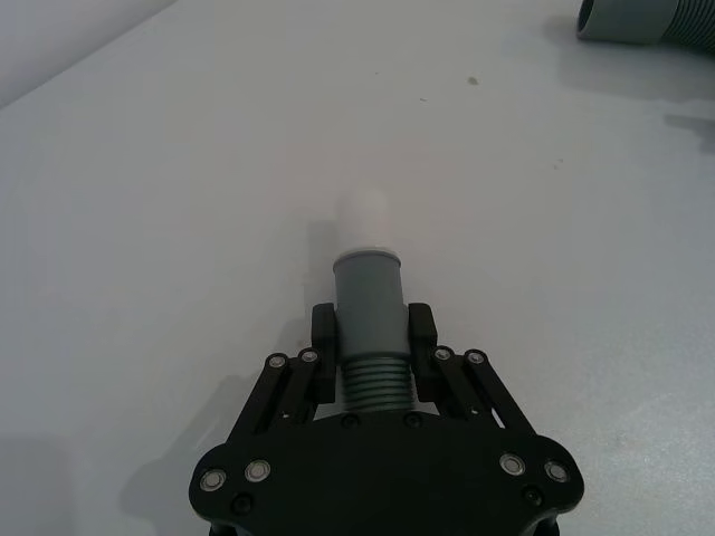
What distance separates the spot at (134, 367) from the camera (cm)? -> 16 cm.
Compute the depth of the spot at (261, 323) in camera coordinates. Answer in cm. -> 17 cm.
How much distance separates the camera from the spot at (362, 48) (cm)? -> 24 cm.
Can you tell how far the spot at (146, 486) is from the camera (cm)? -> 14 cm.
i need the depth for the spot at (676, 488)
Answer in cm. -> 14 cm.
How far does the spot at (264, 284) lie from the point of view of this shot (cm)? -> 18 cm.
